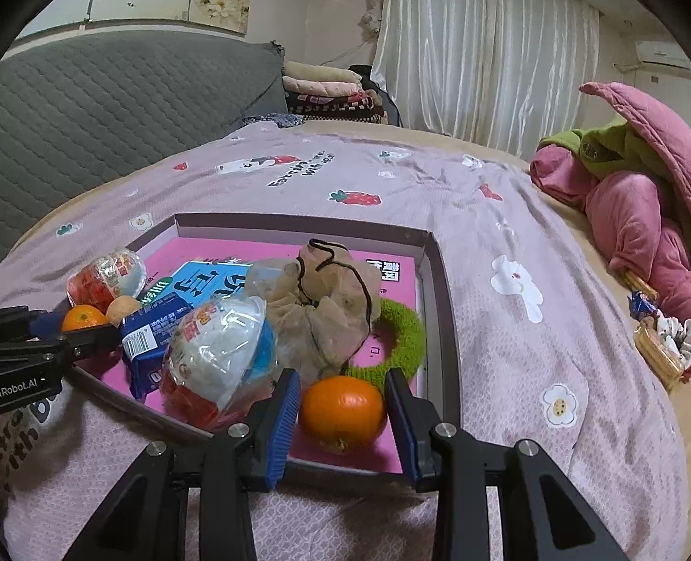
Q: Please report how much more distance separates the camera from the point at (525,318) than from the tangerine near (343,412).
A: 10.9 centimetres behind.
Q: Please report how much more distance separates the camera from the point at (402,283) than from the point at (470,357).
A: 6.3 centimetres behind.
Q: Please report how much more distance separates the camera from the point at (210,144) than from the point at (494,383).
A: 58.7 centimetres behind.
Q: What is the depth value of the point at (151,423)?
A: The camera is 10.7 centimetres from the point at (151,423).
